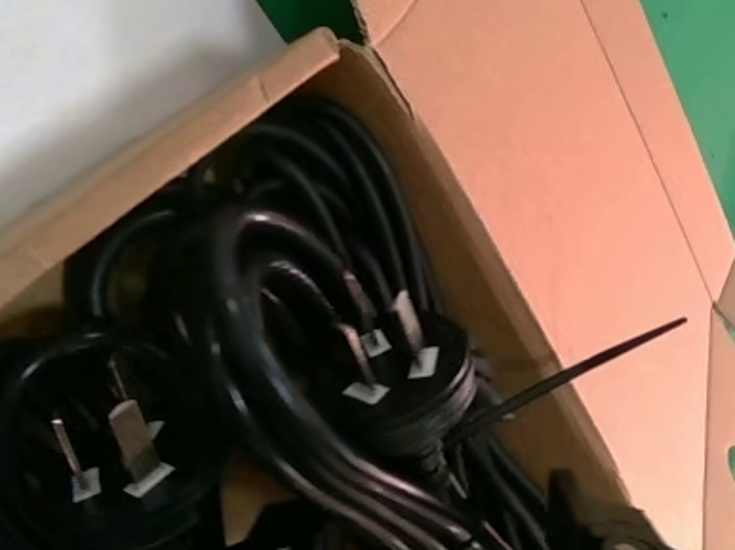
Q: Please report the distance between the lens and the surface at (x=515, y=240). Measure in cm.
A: 21.0 cm
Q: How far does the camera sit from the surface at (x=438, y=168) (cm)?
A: 18.5 cm
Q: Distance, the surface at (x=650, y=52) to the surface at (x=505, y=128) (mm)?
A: 165 mm
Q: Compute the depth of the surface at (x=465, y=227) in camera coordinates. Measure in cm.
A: 19.3 cm
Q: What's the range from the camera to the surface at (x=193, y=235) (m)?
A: 0.172 m
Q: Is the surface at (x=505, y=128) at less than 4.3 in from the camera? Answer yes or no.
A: no
